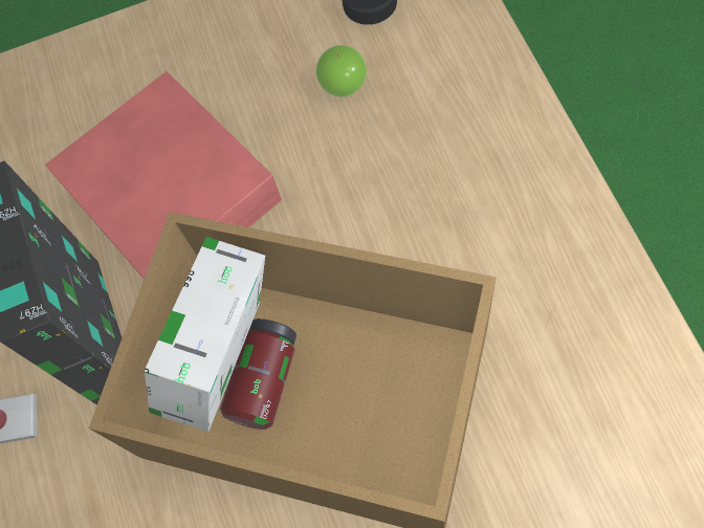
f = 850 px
* **range to the jar located at (259, 375) (centimeters):** 99.6
* **further back: the surface at (303, 233) or the box located at (41, 282):** surface at (303, 233)
* **z offset the surface at (62, 55) from the surface at (107, 204) (centimeters):** 19.6
* **closer to viewer the surface at (253, 312) vs the surface at (158, 8):** surface at (253, 312)
